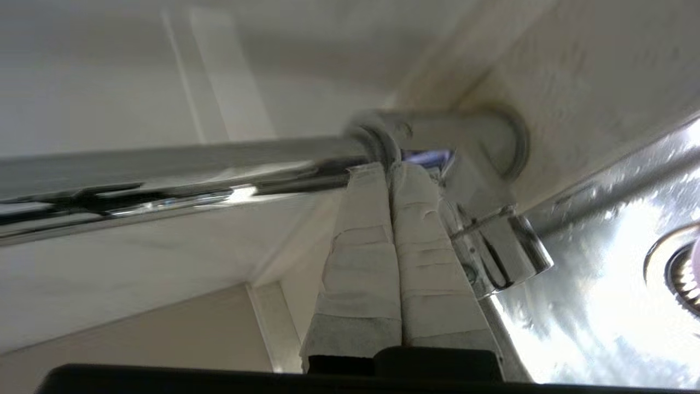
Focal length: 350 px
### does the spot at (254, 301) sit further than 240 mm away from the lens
Yes

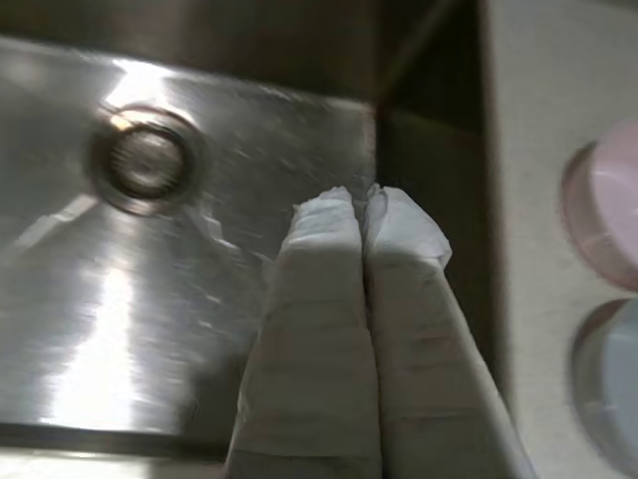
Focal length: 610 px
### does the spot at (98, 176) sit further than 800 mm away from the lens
No

